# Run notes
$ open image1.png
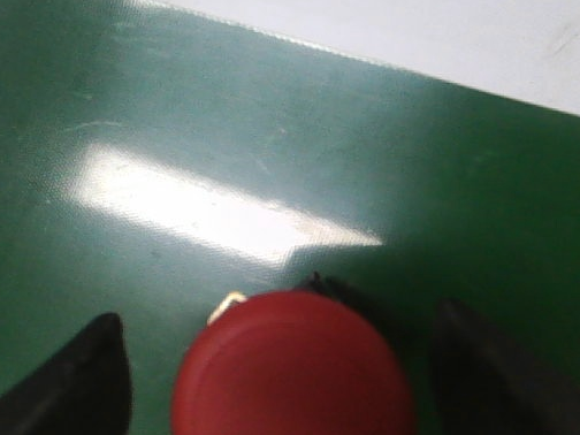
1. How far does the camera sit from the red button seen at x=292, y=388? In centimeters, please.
9.0
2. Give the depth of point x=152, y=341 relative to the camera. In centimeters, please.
16.5
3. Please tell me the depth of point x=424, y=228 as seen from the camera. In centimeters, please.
16.1
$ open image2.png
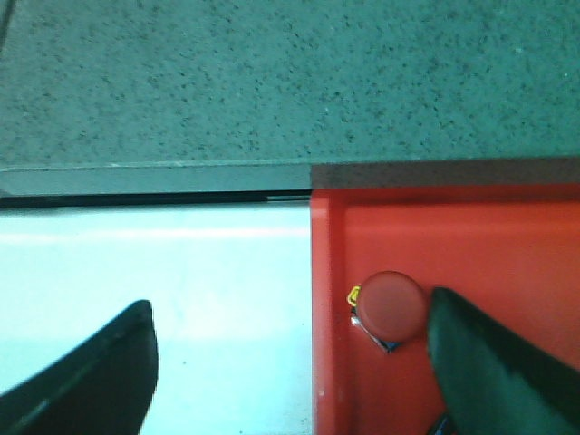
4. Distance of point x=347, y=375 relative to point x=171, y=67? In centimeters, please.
23.4
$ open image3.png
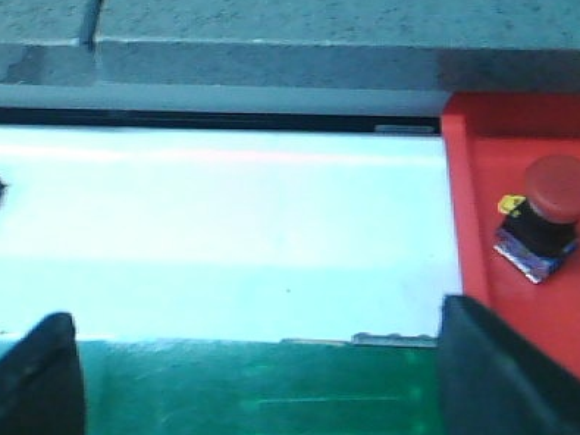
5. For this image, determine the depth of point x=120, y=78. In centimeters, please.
43.3
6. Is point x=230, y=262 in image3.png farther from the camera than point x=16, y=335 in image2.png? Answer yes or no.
Yes
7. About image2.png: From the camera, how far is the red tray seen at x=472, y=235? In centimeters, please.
32.4
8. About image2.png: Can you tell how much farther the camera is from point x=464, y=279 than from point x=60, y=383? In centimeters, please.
23.9
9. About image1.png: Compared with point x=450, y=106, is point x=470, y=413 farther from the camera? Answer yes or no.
No
